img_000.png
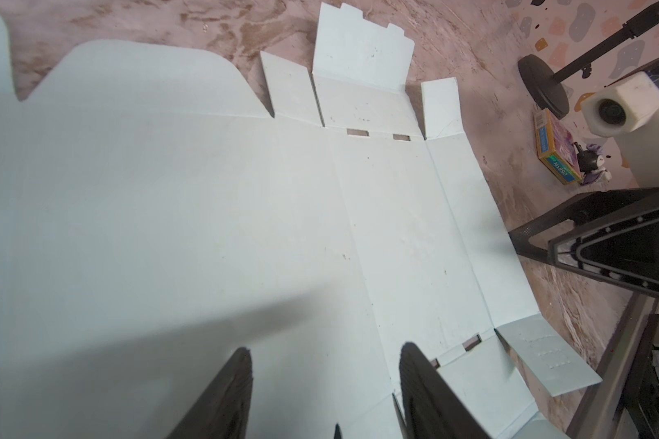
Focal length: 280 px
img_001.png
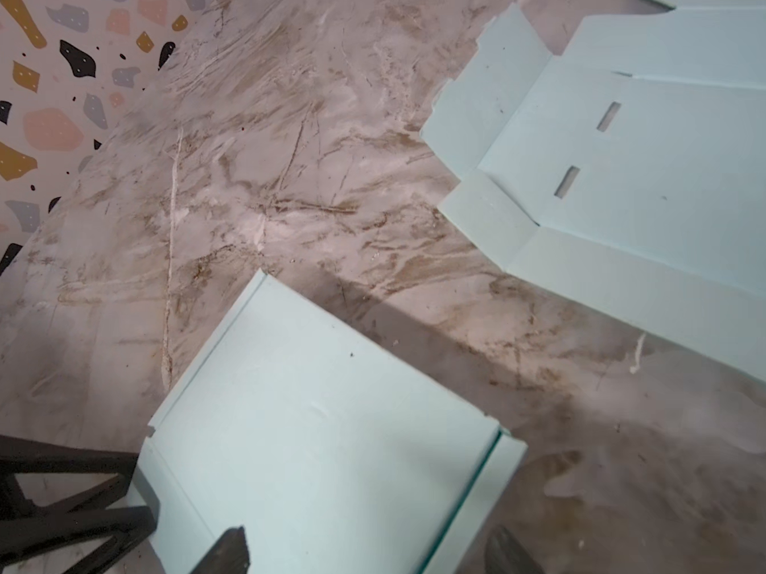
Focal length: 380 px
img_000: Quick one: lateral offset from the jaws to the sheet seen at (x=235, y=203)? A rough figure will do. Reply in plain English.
42 millimetres left or so.
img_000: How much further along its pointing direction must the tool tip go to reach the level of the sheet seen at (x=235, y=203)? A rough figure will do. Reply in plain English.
Around 60 millimetres to go.
